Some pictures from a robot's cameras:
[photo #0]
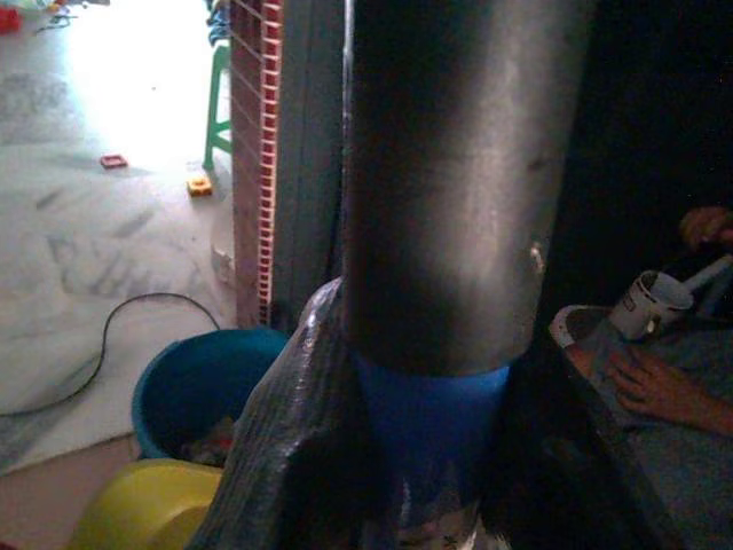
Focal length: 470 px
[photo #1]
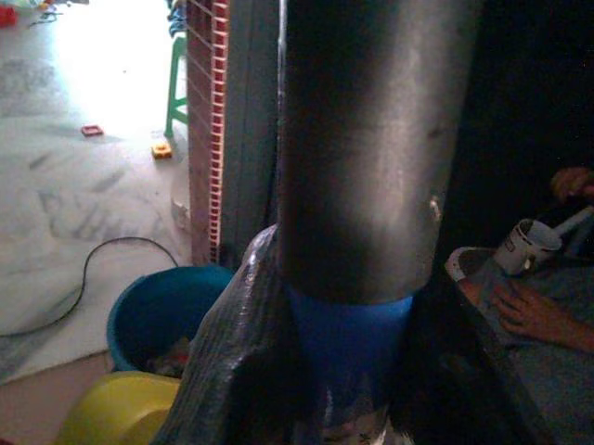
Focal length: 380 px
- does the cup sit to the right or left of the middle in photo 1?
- right
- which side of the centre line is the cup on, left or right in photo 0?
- right
